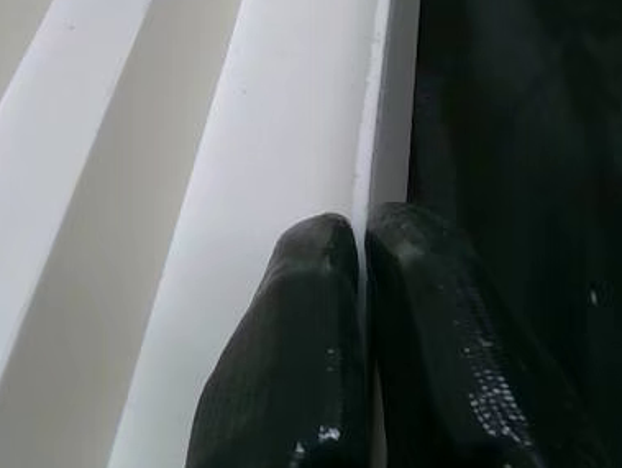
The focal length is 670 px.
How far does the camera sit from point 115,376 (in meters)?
0.116

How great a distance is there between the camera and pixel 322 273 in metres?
0.073

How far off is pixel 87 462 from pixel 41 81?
0.335 feet

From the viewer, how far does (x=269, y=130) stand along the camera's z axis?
0.147m

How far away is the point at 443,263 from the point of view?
2.81 inches

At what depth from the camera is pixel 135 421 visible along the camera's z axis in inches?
4.45

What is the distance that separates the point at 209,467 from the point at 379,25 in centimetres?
9.4

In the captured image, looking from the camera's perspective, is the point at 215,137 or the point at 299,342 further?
the point at 215,137

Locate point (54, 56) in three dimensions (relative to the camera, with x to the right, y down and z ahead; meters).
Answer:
(-0.067, -0.046, 0.172)

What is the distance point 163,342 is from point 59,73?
0.281 ft

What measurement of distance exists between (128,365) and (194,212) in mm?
35

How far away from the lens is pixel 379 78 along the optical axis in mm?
121

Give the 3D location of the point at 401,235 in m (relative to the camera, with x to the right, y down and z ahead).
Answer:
(0.011, 0.000, 0.079)

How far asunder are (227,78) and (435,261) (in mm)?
102

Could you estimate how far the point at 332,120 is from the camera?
0.143 m

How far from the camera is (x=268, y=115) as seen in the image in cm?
15.0

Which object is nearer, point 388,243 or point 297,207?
point 388,243

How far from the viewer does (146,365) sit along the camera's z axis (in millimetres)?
119

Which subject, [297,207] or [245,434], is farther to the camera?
[297,207]

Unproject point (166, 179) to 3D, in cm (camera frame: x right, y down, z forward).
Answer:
(-3.1, -1.1, 14.0)
